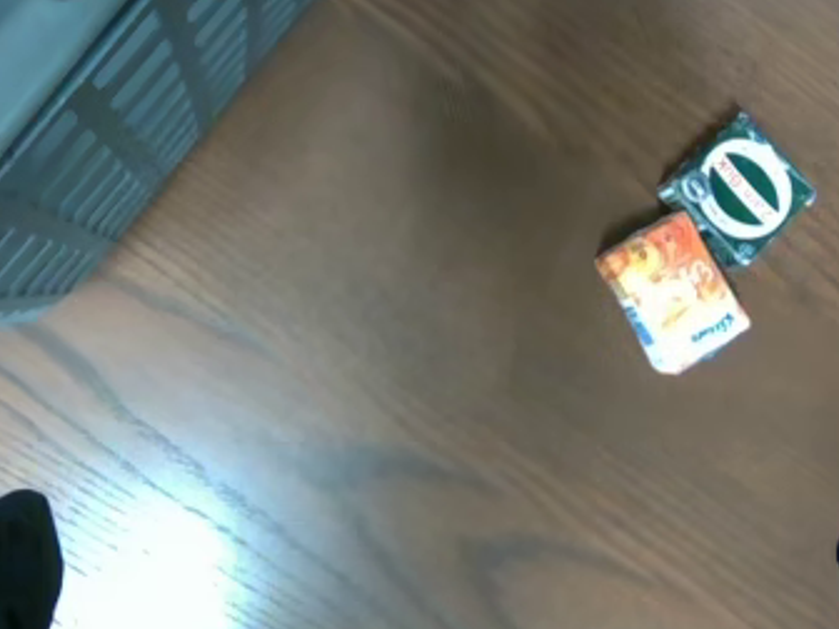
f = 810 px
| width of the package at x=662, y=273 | 5.4 cm |
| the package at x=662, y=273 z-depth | 42.8 cm |
